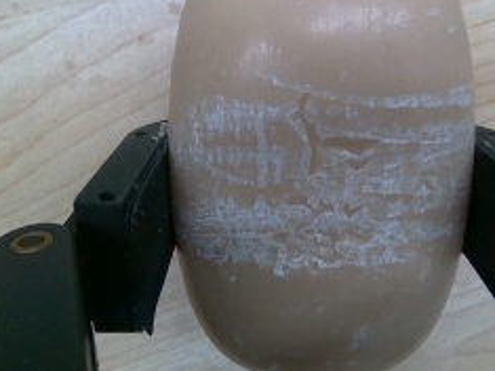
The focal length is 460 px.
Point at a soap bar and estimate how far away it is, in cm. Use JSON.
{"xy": [321, 133], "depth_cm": 6.5}
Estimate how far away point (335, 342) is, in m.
0.07
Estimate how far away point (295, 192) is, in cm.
6.7
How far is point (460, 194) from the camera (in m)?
0.07
